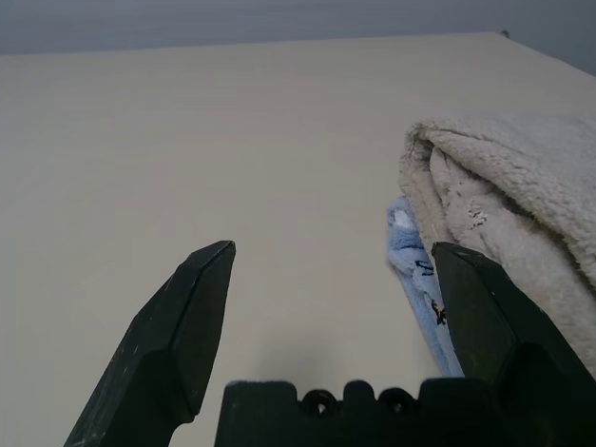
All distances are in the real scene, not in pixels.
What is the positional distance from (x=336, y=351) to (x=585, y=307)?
0.108 metres

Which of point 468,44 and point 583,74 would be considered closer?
point 583,74

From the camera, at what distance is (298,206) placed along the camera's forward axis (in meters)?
0.289

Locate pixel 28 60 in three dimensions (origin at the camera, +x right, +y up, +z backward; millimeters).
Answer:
(-599, 364, -813)

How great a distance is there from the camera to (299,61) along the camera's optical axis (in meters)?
0.711

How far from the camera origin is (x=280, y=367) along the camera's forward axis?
0.573 feet

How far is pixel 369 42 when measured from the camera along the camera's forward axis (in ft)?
2.688

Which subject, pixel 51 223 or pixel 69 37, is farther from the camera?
pixel 69 37

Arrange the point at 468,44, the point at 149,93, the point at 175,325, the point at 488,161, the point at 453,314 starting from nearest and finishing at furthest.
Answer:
the point at 175,325 → the point at 453,314 → the point at 488,161 → the point at 149,93 → the point at 468,44

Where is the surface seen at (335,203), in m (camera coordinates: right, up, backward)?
(0.029, 0.015, -0.291)

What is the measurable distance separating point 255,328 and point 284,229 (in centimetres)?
8.8

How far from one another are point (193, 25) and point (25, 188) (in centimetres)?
55.2

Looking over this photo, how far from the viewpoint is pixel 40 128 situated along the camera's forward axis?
1.535 feet

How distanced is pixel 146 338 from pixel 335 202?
228mm

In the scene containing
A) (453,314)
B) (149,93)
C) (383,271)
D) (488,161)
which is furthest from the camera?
(149,93)

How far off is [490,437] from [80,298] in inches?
8.80

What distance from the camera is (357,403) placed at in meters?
0.060

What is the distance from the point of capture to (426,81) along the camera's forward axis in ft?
1.853

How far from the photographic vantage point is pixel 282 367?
0.175 metres

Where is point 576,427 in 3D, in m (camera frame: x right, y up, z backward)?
(0.049, -0.036, -0.066)

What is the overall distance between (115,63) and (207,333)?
85.6 centimetres

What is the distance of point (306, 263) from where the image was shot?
234mm
